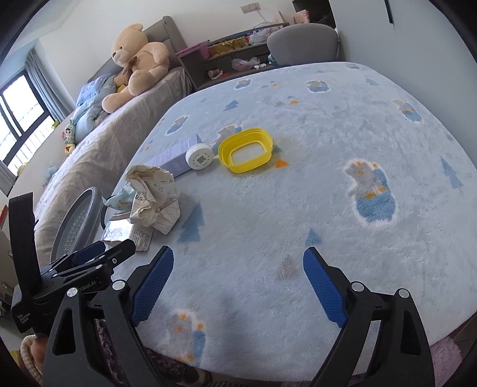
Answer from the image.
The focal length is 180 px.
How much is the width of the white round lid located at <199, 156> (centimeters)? about 3.8 cm
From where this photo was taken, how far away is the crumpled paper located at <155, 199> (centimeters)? about 18.8 cm
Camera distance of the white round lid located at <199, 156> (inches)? about 9.6 in
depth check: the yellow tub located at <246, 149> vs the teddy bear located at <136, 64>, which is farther the teddy bear
